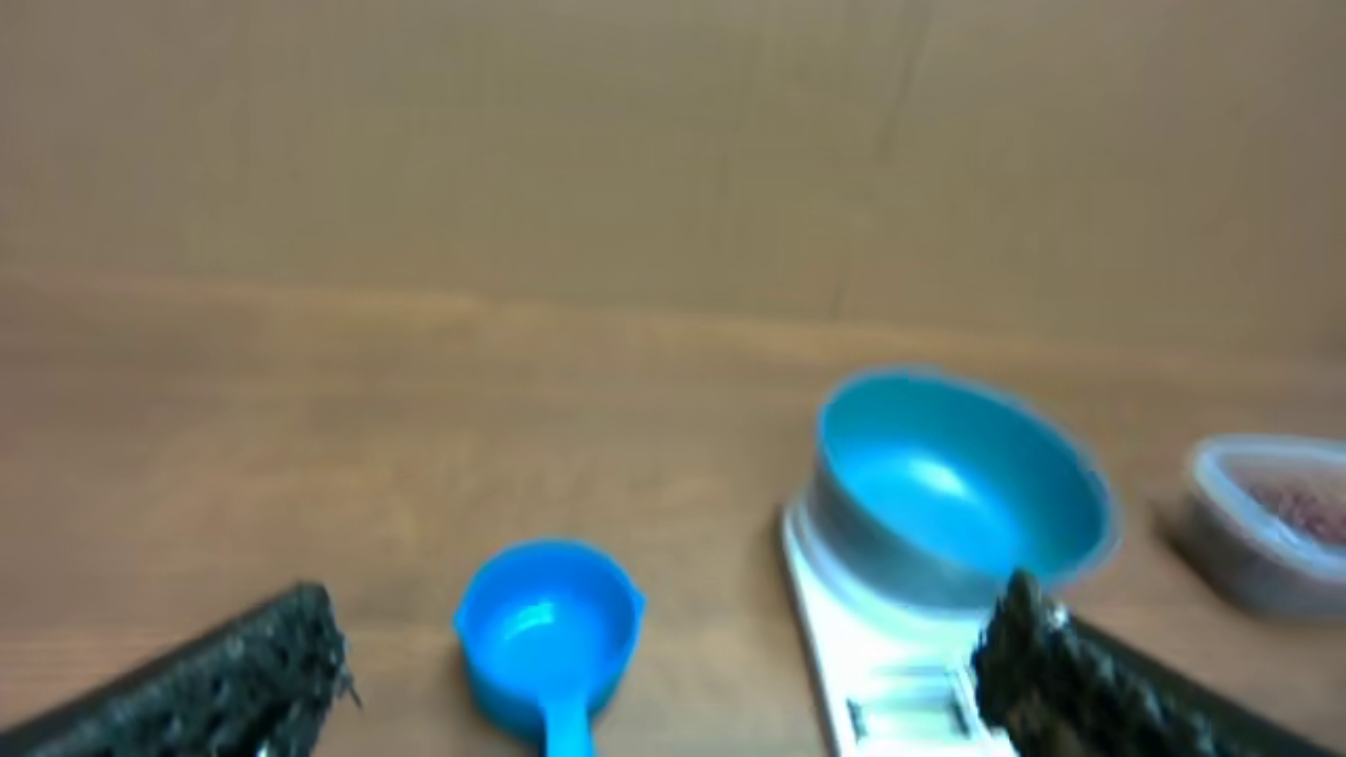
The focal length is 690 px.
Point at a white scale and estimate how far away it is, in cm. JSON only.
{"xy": [890, 652], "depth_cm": 37.8}
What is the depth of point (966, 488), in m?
0.461
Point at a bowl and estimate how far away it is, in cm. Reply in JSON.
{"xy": [960, 495], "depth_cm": 46.0}
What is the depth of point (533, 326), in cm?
63.3
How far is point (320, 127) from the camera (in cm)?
56.7
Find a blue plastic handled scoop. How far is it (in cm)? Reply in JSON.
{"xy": [554, 602], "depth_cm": 37.7}
